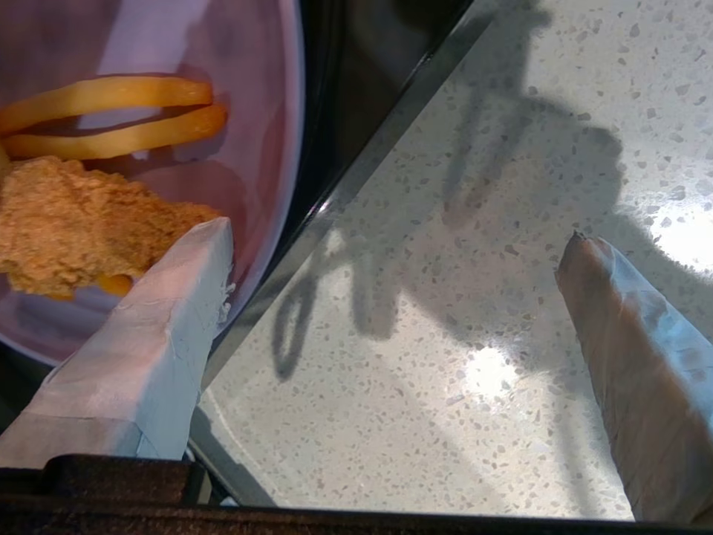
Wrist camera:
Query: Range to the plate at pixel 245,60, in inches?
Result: 5.3 in
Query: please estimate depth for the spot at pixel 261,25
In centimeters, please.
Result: 12.8 cm
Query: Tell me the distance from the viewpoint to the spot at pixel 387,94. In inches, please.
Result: 5.1 in
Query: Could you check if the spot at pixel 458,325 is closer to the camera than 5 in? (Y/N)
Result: N
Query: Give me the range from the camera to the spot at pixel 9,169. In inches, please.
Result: 5.6 in
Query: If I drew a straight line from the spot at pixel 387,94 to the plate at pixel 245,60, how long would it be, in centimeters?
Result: 4.2 cm
